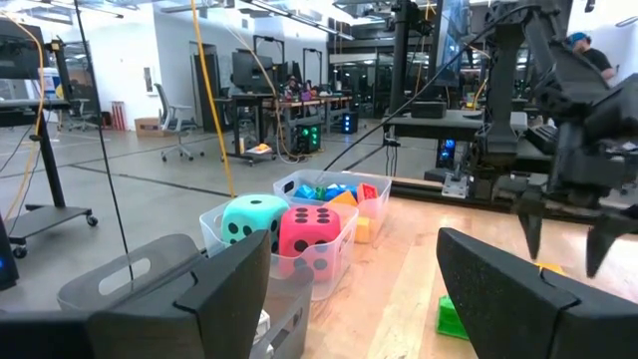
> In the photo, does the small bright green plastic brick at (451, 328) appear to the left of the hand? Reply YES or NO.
NO.
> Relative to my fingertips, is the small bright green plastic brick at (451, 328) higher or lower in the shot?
Lower.
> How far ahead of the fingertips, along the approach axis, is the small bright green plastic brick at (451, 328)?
0.178 m.
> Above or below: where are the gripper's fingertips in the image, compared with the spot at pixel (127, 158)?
Below.
